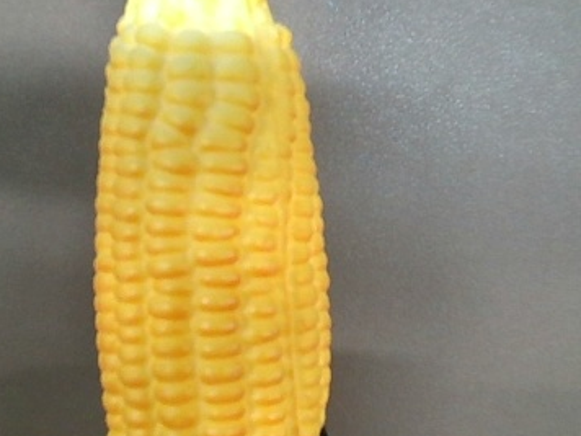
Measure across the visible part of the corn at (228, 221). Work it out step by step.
Real span ≈ 3.9 cm
Edges: (97, 221), (322, 221)
Apparent span = 322 − 97 = 225 px
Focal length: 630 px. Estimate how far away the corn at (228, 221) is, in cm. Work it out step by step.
Depth = focal length × real span ÷ apparent span = 630 × 3.9 ÷ 225 = 10.9 cm
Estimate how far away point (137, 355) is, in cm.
10.6
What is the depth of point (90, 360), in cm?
17.5
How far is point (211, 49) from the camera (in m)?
0.101
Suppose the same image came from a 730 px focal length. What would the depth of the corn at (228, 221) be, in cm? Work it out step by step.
Depth = focal length × real span ÷ apparent span = 730 × 3.9 ÷ 225 = 12.7 cm
